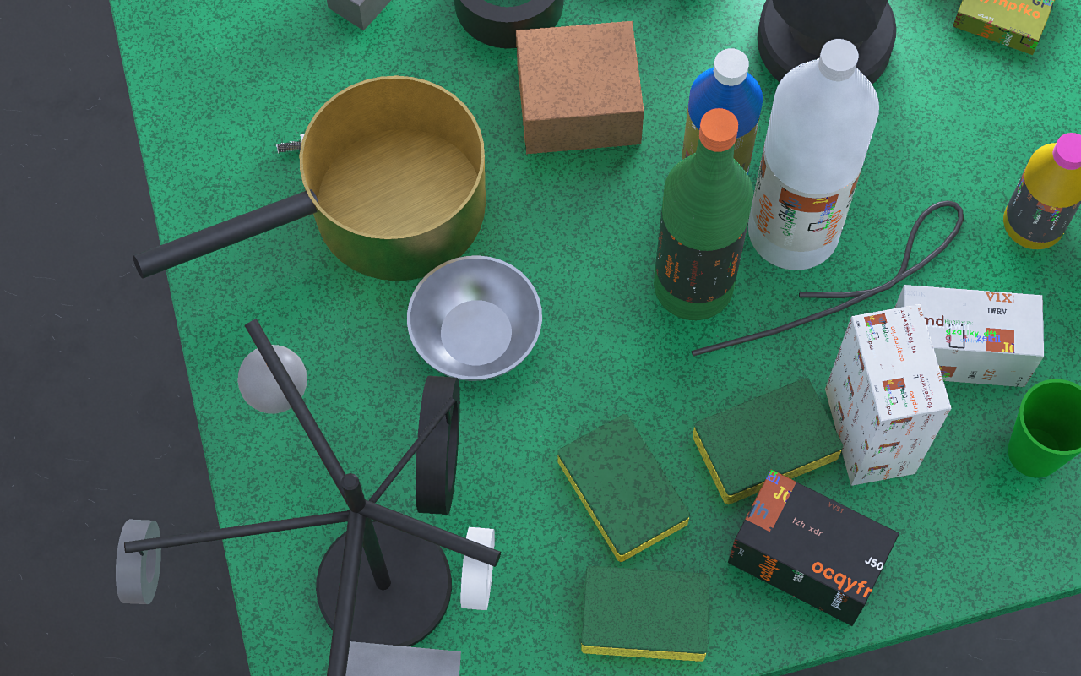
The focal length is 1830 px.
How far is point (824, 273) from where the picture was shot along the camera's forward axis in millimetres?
1736

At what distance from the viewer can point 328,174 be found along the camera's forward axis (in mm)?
1778

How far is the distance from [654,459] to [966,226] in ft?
1.285

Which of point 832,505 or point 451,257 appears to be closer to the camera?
point 832,505

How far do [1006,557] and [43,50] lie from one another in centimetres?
174.3

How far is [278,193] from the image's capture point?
5.823 feet

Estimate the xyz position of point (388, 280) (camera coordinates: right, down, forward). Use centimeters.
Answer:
(-14.4, -5.5, 173.7)

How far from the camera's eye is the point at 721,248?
1.581 m

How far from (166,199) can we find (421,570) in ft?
1.491

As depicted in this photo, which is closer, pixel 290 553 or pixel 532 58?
pixel 290 553

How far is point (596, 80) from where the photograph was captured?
1745 mm

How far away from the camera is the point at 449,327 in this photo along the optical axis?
5.621 feet

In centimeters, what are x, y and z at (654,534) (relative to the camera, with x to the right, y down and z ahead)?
(10.0, 17.2, 160.8)

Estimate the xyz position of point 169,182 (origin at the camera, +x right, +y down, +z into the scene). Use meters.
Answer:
(-0.360, -0.151, 1.781)

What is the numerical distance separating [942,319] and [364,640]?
0.583m

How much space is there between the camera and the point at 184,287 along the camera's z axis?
68.36 inches

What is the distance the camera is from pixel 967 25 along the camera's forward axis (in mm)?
1829

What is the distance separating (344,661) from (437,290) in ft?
1.514

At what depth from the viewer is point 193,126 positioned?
1.805 m

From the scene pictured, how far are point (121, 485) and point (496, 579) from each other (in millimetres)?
1019

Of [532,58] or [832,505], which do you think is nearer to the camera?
[832,505]
